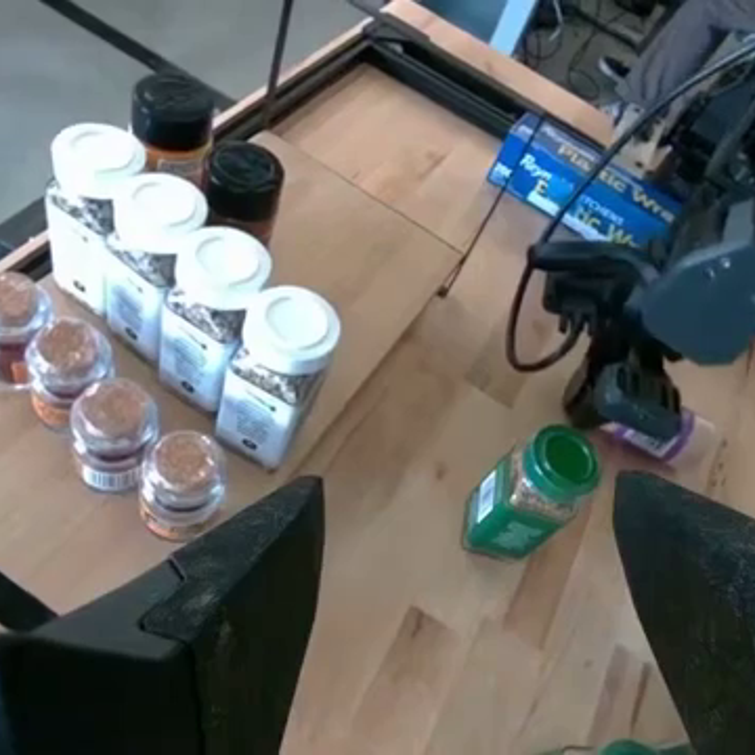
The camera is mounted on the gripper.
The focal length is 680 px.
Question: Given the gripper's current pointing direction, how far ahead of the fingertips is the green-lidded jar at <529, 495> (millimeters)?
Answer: 248 mm.

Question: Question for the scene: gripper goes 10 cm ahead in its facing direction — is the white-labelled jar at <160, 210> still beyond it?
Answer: Yes.

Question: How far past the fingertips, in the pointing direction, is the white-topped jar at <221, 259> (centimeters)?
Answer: 23.2 cm.

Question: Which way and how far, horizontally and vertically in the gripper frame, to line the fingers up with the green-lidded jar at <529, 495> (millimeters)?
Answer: 63 mm to the right / 138 mm down.

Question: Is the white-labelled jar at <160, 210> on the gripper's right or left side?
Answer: Left.

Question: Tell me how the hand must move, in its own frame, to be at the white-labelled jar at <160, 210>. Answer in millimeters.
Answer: 129 mm to the left / 21 mm up / 244 mm forward.

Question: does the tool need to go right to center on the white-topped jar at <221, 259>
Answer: No.

